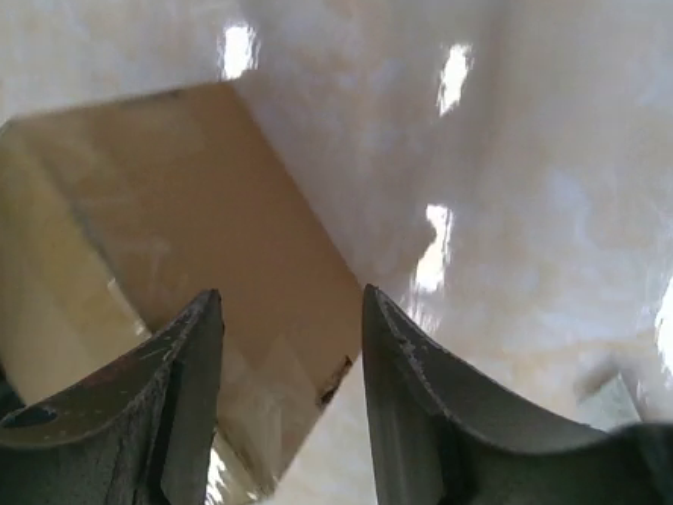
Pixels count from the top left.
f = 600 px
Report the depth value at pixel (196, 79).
0.227 meters
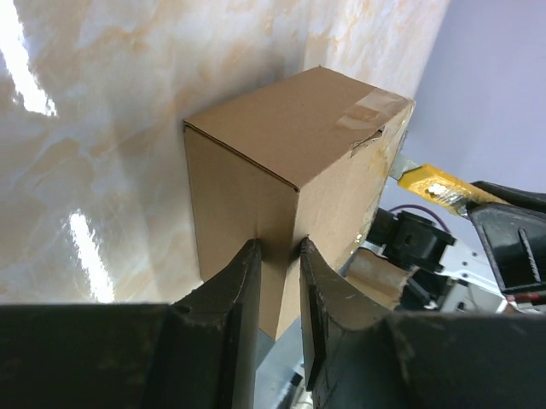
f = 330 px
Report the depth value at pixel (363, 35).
0.272 meters
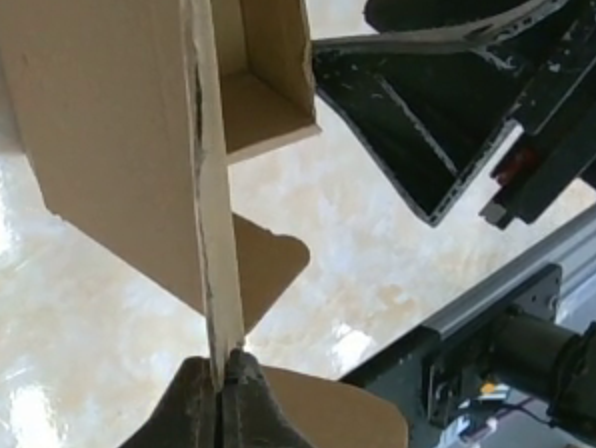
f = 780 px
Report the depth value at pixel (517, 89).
0.237 meters
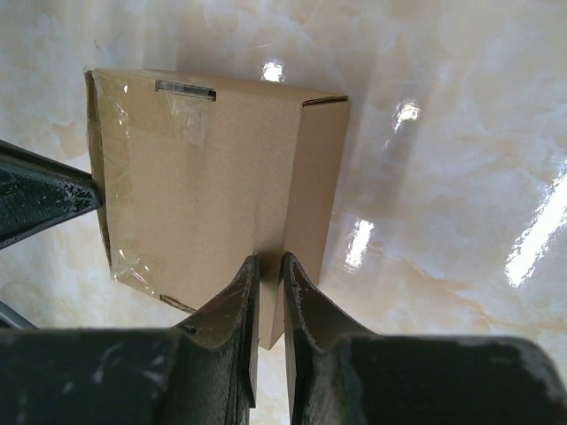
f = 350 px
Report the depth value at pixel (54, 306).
0.360 meters
